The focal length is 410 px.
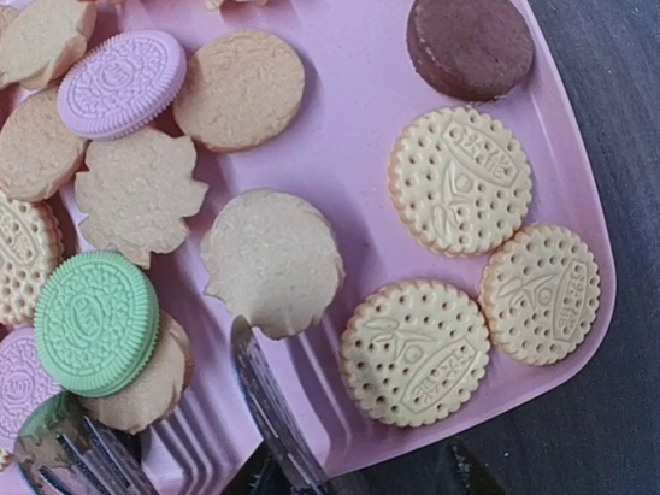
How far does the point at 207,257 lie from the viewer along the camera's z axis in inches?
4.48

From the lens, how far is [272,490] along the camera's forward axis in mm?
73

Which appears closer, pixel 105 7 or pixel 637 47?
pixel 105 7

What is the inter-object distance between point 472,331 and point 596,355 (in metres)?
0.068

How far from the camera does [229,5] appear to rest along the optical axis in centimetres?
12.2

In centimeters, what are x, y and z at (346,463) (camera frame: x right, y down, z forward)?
(0.4, 6.9, 11.9)

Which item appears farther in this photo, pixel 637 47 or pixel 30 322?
pixel 637 47

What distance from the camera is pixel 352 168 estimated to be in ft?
0.413

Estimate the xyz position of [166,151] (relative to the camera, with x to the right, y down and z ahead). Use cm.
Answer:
(-4.9, -2.8, 11.3)

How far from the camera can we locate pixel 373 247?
12.6 cm

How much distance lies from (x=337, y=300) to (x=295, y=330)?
18 millimetres

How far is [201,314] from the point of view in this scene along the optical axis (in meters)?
0.123

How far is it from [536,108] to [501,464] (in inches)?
5.33

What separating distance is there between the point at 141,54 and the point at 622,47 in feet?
0.651

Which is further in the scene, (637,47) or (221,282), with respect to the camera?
(637,47)

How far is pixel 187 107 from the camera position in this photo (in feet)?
0.378

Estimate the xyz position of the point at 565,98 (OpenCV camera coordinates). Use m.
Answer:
(0.082, -0.052, 0.120)

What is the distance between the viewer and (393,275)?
12.7cm

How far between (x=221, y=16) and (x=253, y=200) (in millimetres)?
68

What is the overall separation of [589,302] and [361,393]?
8.6 centimetres

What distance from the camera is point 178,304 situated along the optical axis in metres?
0.123
